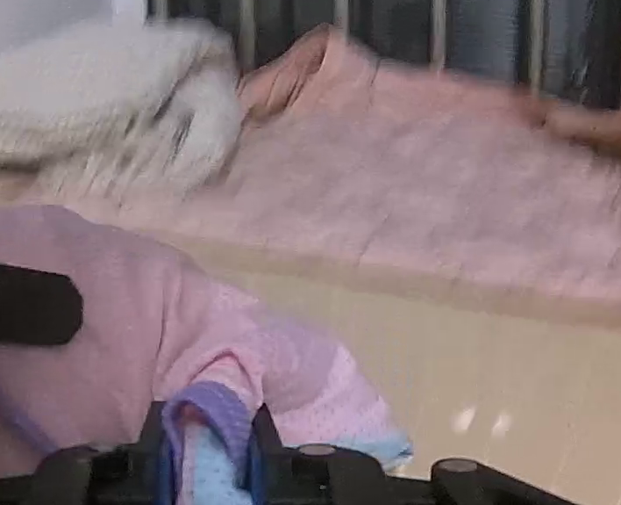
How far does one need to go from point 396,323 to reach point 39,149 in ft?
1.143

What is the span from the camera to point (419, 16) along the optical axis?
2.874 feet

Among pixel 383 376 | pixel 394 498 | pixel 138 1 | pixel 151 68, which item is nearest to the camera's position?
pixel 394 498

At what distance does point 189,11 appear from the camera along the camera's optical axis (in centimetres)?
96.5

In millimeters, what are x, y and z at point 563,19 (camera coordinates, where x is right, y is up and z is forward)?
(377, 333, 859)

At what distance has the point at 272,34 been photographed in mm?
906

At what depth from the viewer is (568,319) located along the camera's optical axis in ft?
1.085

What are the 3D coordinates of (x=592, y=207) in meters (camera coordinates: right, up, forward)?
(0.228, 0.036, 0.490)

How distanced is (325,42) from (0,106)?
17.51 inches

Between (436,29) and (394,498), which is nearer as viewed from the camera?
(394,498)

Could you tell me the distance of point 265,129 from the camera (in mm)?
721

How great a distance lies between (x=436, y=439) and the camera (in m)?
0.237

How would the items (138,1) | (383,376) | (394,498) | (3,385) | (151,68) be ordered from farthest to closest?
(138,1), (151,68), (383,376), (3,385), (394,498)

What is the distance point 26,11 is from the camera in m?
0.785

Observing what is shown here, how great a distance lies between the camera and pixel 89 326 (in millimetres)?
147

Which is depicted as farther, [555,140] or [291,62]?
[291,62]

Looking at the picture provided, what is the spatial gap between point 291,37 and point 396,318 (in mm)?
679

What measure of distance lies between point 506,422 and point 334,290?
5.45 inches

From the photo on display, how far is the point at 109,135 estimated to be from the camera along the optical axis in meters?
0.501

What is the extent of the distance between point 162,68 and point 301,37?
1.315ft

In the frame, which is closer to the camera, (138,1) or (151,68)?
(151,68)

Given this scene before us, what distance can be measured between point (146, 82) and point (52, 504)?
0.497m

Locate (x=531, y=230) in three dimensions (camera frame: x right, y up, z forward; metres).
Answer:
(0.154, 0.015, 0.435)
